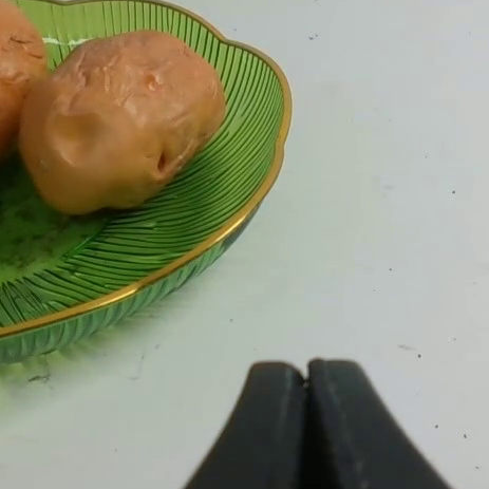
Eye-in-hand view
The potato seen at 124,112 is approximately 8.6 centimetres in width.
The camera is separated from the potato seen at 124,112 by 35.9 centimetres.
